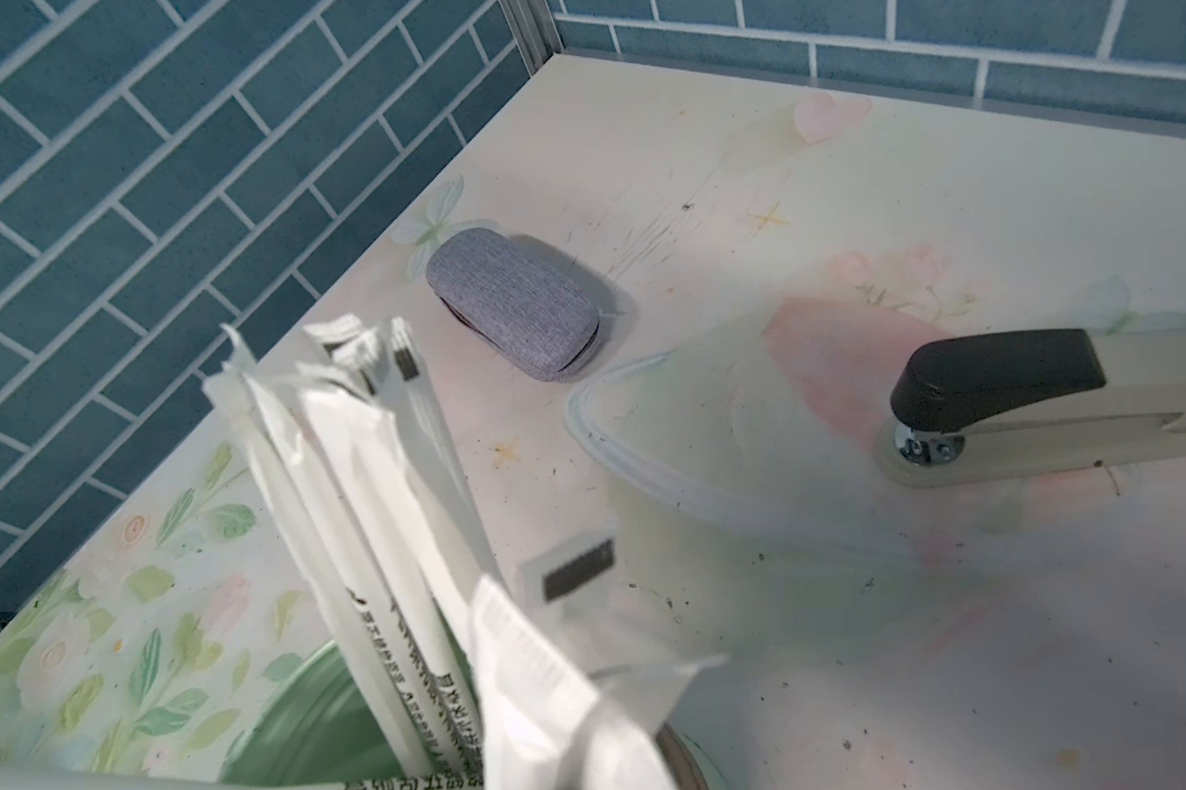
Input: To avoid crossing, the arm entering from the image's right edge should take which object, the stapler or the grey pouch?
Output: the stapler
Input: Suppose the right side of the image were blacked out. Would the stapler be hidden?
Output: yes
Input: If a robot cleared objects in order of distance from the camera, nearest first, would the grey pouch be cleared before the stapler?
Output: no
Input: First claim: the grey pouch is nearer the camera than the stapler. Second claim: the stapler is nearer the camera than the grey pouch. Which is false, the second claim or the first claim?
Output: the first claim
